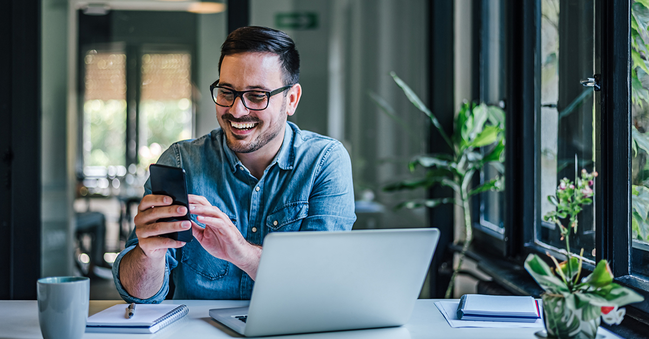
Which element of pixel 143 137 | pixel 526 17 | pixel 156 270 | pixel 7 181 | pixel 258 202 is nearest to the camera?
pixel 156 270

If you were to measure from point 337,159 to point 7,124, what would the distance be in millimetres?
2141

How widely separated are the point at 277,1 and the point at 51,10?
52.2 inches

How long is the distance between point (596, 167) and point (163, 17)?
8.69 ft

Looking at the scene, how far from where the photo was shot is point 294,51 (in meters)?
1.67

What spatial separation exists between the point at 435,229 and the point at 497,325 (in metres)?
0.29

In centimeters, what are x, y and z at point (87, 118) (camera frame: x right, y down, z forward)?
(-154, -33, 331)

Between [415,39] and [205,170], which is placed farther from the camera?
[415,39]

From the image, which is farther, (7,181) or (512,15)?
(7,181)

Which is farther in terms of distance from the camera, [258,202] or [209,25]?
[209,25]

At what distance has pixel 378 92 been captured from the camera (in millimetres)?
3092

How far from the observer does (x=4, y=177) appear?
2.81 meters

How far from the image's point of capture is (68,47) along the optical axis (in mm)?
3150

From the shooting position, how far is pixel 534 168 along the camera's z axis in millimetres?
2137

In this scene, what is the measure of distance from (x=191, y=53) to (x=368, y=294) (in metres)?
2.62

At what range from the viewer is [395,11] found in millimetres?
3100

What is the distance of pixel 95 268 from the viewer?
3.40 metres

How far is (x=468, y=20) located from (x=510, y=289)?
5.32ft

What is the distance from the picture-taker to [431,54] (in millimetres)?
3082

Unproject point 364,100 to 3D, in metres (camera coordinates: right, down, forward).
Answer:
(0.24, -0.42, 3.10)

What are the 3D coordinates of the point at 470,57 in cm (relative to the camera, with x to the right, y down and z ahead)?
(84, -65, 294)

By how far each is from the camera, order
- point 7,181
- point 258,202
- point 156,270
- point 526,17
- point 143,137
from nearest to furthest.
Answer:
point 156,270
point 258,202
point 526,17
point 7,181
point 143,137

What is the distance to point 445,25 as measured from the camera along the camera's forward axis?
10.1 ft
